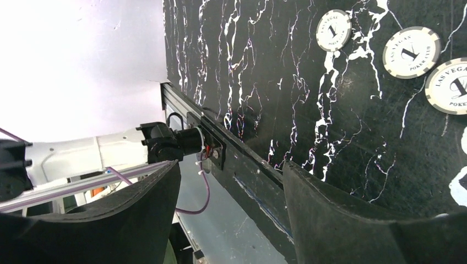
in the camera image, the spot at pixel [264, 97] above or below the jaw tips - above
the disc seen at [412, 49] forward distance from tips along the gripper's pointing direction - 8.8 centimetres
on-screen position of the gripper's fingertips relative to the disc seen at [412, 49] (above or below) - below
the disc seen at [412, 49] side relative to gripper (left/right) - right
